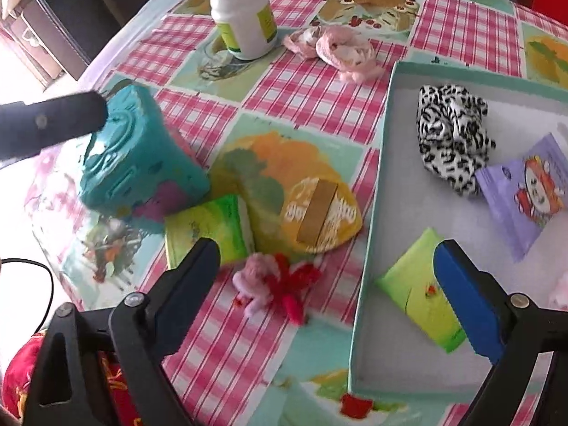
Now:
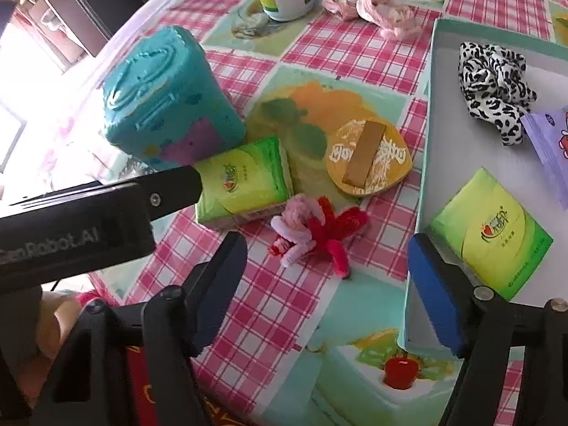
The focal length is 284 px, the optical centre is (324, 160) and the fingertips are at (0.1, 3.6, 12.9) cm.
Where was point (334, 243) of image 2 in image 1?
[289, 296]
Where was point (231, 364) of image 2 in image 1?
[210, 394]
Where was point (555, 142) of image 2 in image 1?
[510, 196]
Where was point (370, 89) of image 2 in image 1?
[327, 139]
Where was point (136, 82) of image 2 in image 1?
[103, 151]
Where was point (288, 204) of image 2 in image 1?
[247, 262]
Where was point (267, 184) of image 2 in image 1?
[228, 243]
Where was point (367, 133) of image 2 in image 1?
[319, 192]
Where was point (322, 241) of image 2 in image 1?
[279, 294]
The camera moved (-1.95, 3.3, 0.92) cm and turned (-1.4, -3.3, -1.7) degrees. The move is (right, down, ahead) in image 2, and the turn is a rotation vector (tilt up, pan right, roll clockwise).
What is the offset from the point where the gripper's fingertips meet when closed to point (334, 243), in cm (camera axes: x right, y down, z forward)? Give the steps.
In image 1: (289, 296)
Lens distortion: too large to triangulate
Depth by eye ≈ 14.4 cm
Right of the camera = (x - centre x) × depth / focal length = (334 - 324) × 14.4 / 284 = 0.5 cm
Down from the camera = (y - centre y) × depth / focal length = (243 - 160) × 14.4 / 284 = 4.2 cm
From the fingertips = (right, down, depth) - fingertips = (0.5, 4.2, 14.4) - (0.1, 3.6, 12.9) = (0.4, 0.6, 1.5) cm
Between the fingers? maybe
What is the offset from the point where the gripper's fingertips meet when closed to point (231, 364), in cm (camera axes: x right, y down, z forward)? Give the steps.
In image 1: (210, 394)
Lens distortion: too large to triangulate
Depth by eye ≈ 13.2 cm
Right of the camera ≈ -5.6 cm
Down from the camera ≈ 12.3 cm
From the fingertips = (right, down, depth) - fingertips = (-5.6, 12.3, 13.2) - (0.1, 3.6, 12.9) = (-5.7, 8.7, 0.3) cm
Between the fingers? no
